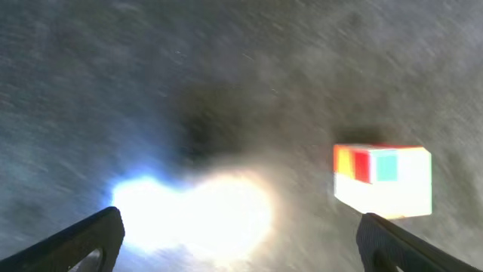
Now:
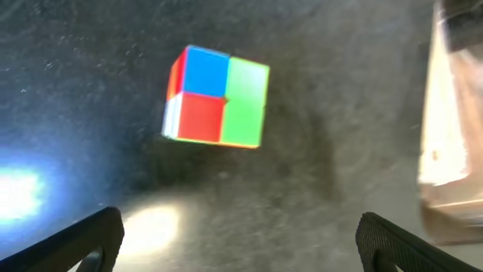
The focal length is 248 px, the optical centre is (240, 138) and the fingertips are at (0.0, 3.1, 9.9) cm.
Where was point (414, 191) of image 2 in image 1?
out of view
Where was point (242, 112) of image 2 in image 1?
[414, 190]
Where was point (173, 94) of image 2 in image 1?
[348, 174]
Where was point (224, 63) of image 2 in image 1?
[395, 158]
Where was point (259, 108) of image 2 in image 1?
[428, 185]
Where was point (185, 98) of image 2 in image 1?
[372, 187]
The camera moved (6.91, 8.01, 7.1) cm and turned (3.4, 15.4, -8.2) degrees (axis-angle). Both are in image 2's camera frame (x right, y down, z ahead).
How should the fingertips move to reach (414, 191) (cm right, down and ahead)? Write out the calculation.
In image 1: out of view, so can't triangulate
Estimated depth ≈ 27.9 cm
Right of the camera ≈ 19.8 cm
Down from the camera ≈ 6.0 cm
Offset = (right, down, depth) - fingertips = (19.8, 6.0, 27.9) - (0.0, 3.1, 9.9) = (19.8, 2.9, 18.0) cm
Would closing now pinch that exact spot? no
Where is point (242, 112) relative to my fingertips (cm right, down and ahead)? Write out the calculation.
In image 1: (414, 190)
Lens distortion: small
Without the rotation = (414, 190) rotated by (-3.4, -15.4, 8.2) degrees = (322, 215)
Parallax in y = 215 - 112 = 103 px
Pixels from centre = 215 - 138 = 77 px
Depth = (focal length * move down - pixels from centre * move ahead) / parallax = (248 * 8.01 - 77 * 7.1) / 103 = (1986.48 - 546.7) / 103 = 1439.78 / 103 = 14.0 cm
Right of the camera = (x - centre x) * depth / focal length = (242 - 240) * 14.0 / 248 = 0.1 cm
Down from the camera = (y - centre y) * depth / focal length = (112 - 138) * 14.0 / 248 = -1.5 cm
Offset = (right, down, depth) - fingertips = (0.1, -1.5, 14.0) - (0.0, 3.1, 9.9) = (0.1, -4.6, 4.1) cm
Would closing now pinch that exact spot? no
